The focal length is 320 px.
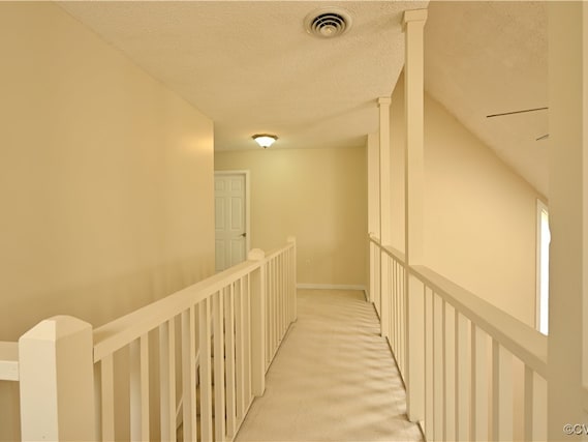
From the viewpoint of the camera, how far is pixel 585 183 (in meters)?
0.51

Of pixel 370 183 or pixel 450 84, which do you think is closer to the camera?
pixel 450 84

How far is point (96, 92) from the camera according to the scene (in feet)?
6.17

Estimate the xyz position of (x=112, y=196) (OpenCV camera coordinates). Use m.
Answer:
(-1.14, -0.16, 2.02)

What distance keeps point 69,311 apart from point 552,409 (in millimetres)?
1981

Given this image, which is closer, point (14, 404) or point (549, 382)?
point (549, 382)

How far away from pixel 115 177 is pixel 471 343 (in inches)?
82.7

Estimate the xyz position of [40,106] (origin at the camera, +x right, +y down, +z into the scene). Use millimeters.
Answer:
(-1195, -542, 1525)

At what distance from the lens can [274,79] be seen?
2.54 metres

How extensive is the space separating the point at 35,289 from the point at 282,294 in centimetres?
201

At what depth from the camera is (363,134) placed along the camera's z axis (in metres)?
4.40

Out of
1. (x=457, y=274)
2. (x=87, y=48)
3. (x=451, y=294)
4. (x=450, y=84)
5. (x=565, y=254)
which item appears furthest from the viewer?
(x=457, y=274)

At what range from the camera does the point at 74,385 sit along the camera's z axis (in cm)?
64

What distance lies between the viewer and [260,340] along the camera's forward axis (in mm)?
2163

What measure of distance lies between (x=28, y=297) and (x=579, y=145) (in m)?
1.96

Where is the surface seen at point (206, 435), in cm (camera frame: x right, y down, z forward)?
(-39, 94, 141)

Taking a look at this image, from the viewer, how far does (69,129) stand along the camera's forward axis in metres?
1.69

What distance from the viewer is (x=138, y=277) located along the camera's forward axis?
2261 mm

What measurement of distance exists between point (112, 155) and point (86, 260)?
0.67 metres

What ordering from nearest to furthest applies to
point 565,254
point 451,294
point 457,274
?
point 565,254, point 451,294, point 457,274

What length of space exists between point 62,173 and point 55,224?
0.26 meters

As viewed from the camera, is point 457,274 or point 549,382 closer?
point 549,382

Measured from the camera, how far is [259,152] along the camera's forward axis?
561 cm
